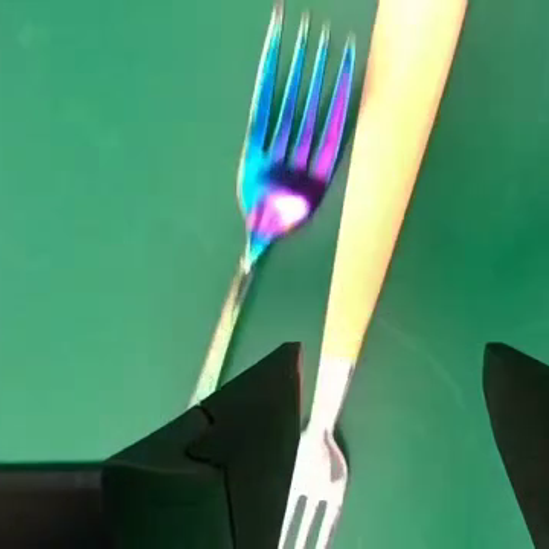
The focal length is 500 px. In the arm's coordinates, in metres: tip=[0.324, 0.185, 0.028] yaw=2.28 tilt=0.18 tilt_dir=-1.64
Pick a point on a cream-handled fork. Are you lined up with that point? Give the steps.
Cream-handled fork: at (366, 229)
Where the gripper would land: (398, 324)
Gap right in the image ≈ -0.008 m
Gap up in the image ≈ 0.027 m
Image right, in the arm's axes = (cos(yaw), sin(yaw)) = (cos(2.28), sin(2.28)) = (-0.651, 0.759)
Image up, in the arm's axes = (-sin(yaw), cos(yaw)) = (-0.759, -0.651)
Move = gap right · image right + gap up · image up = -0.008 · (-0.651, 0.759) + 0.027 · (-0.759, -0.651) = (-0.015, -0.024) m
Goal = tip + move = (0.324, 0.185) + (-0.015, -0.024) = (0.309, 0.161) m
Distance to move = √((-0.015)² + (-0.024)²) = 0.028 m
Lined up (within 0.02 m)? 0.028 ≥ 0.02, so no
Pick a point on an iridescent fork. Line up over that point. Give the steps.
Iridescent fork: at (282, 199)
Where the gripper would land: (398, 324)
Gap right in the image ≈ -0.032 m
Gap up in the image ≈ 0.035 m
Image right, in the arm's axes = (cos(yaw), sin(yaw)) = (cos(2.28), sin(2.28)) = (-0.651, 0.759)
Image up, in the arm's axes = (-sin(yaw), cos(yaw)) = (-0.759, -0.651)
Move = gap right · image right + gap up · image up = -0.032 · (-0.651, 0.759) + 0.035 · (-0.759, -0.651) = (-0.006, -0.047) m
Goal = tip + move = (0.324, 0.185) + (-0.006, -0.047) = (0.318, 0.138) m
Distance to move = √((-0.006)² + (-0.047)²) = 0.047 m
Lined up to begin with (within 0.02 m)? 0.047 ≥ 0.02, so no
